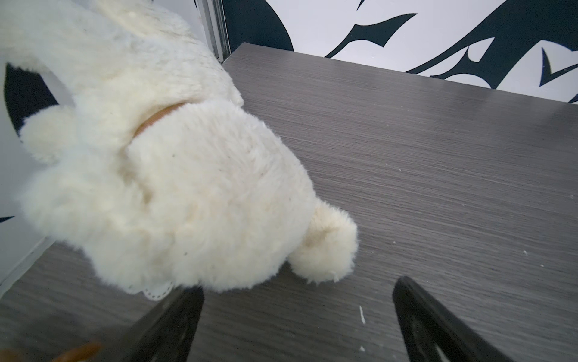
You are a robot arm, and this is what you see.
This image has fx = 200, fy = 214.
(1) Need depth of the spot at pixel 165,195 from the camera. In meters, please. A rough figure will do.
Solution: 0.08
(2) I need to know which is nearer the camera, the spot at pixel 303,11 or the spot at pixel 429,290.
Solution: spot at pixel 429,290
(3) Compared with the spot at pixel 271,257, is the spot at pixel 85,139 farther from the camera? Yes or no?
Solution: yes
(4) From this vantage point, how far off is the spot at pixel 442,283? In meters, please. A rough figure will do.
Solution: 0.16
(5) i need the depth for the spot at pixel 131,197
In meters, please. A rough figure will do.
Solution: 0.08
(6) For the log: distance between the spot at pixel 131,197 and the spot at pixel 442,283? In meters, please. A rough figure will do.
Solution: 0.21
